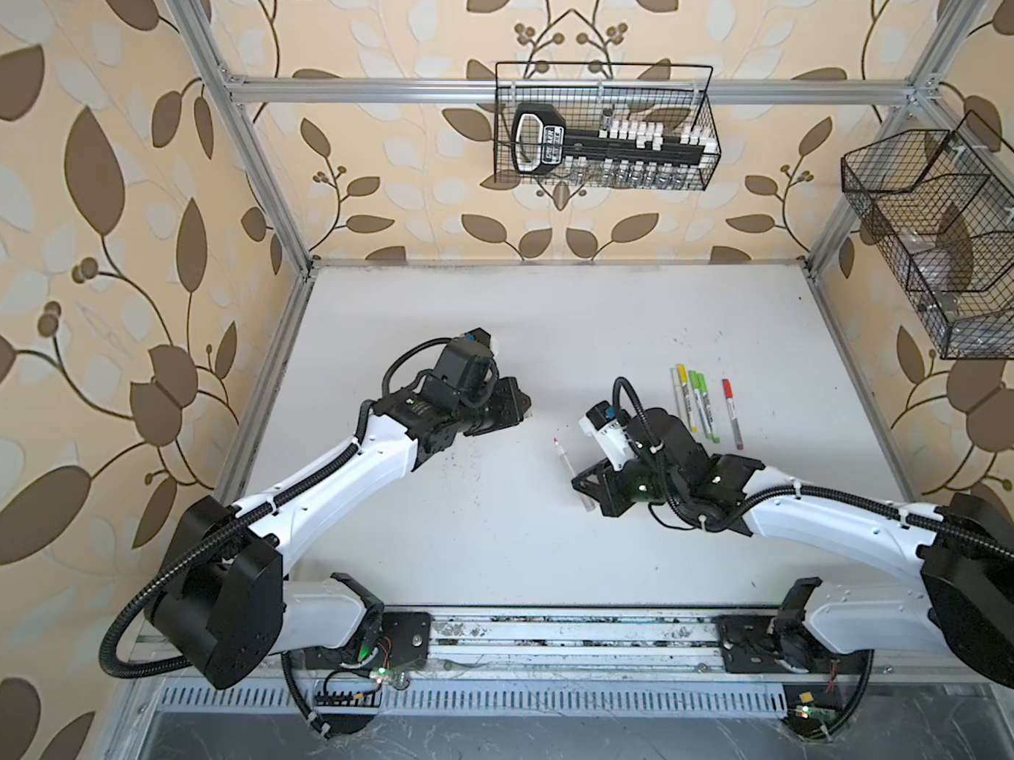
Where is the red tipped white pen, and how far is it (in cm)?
(732, 408), 98.3 cm
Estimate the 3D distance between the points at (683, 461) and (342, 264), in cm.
91.7
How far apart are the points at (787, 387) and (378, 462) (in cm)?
80.5
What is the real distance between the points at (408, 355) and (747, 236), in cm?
83.1
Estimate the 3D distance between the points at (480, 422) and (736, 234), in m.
0.805
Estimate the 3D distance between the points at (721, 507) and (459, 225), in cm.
82.0
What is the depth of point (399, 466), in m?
0.567
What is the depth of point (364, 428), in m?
0.551
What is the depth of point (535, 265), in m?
1.278
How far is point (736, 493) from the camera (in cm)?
59.0
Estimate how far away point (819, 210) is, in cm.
116.0
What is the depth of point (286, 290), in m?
1.257
